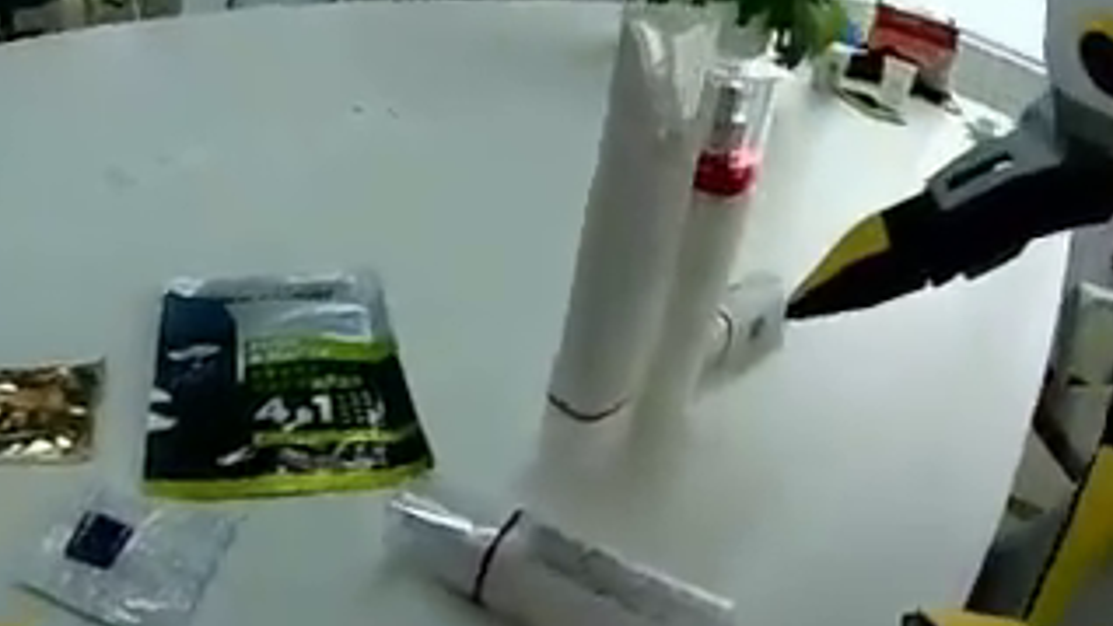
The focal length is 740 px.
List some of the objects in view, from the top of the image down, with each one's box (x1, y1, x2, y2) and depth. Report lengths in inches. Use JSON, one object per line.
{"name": "white plastic tube", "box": [550, 3, 718, 423], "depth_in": 9.3}
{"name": "red box", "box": [864, 3, 959, 94], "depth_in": 54.0}
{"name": "black green snack bag", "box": [144, 273, 430, 500], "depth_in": 12.7}

